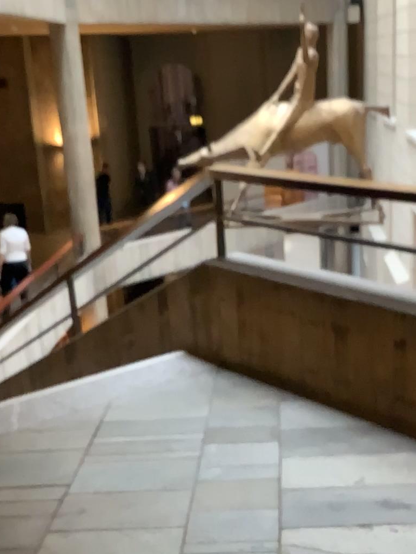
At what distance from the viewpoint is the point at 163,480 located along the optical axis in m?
3.15

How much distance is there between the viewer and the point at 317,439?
337cm

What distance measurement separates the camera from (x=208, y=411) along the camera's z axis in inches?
148

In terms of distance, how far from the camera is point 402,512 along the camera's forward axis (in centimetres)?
276

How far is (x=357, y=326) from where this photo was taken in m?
3.46

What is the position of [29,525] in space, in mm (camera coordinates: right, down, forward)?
(-588, 823, 2914)

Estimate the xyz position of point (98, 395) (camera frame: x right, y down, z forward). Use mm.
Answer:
(-506, 553, 4087)

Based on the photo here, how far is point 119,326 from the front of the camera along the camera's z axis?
4927 millimetres

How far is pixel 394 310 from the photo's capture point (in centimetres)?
329

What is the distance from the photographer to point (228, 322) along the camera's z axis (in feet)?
13.7

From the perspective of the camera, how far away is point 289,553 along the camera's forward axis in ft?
8.53

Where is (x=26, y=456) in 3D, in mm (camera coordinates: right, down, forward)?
(-714, 707, 3469)
